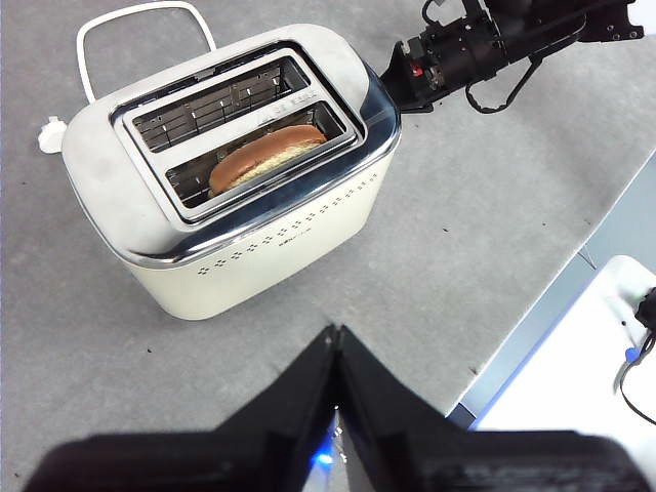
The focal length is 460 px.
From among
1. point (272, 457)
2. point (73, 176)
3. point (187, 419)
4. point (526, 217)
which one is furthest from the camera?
point (526, 217)

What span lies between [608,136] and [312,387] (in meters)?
0.689

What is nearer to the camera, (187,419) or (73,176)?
(73,176)

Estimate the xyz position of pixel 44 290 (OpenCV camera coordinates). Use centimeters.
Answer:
(-29.4, 4.5, 47.2)

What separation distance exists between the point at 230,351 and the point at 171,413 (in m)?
0.077

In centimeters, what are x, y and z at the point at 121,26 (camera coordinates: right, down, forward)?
(-28.1, -29.0, 61.4)

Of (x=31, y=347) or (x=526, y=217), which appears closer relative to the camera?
(x=31, y=347)

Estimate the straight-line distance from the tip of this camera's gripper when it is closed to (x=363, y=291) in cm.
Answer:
39.1

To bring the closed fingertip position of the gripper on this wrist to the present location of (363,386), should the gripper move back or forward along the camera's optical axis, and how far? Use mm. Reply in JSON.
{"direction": "back", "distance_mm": 30}

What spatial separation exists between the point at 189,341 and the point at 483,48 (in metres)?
0.416

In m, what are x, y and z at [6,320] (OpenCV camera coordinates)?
(-0.322, 0.072, 0.457)

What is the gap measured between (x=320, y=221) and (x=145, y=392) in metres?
0.237

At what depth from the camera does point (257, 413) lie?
0.084 meters

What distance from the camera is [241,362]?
1.534 ft

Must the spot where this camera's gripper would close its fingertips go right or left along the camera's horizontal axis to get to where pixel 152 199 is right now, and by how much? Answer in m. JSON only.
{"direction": "left", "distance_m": 0.129}

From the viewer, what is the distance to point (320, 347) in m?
0.113

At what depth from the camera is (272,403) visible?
0.287ft

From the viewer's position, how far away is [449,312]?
1.690 feet

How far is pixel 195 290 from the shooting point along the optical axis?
381 millimetres

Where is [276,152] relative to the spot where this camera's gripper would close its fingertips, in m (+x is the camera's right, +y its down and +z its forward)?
(-0.045, -0.099, 0.220)

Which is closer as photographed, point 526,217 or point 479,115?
point 526,217

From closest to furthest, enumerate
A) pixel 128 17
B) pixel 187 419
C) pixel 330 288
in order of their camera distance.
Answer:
pixel 187 419 → pixel 330 288 → pixel 128 17

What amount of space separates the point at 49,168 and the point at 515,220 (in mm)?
545

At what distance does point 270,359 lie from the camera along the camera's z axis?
472mm

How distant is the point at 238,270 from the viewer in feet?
1.270

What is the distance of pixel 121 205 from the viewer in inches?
12.71

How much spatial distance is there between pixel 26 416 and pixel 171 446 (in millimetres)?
474
